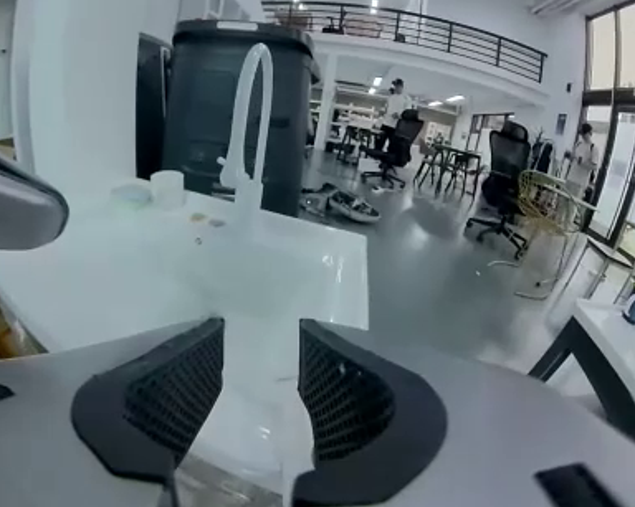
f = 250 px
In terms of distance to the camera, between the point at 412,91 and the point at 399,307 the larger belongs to the point at 412,91.
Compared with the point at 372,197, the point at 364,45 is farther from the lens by 4.3 feet.
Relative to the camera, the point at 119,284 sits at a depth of 1.4 feet.
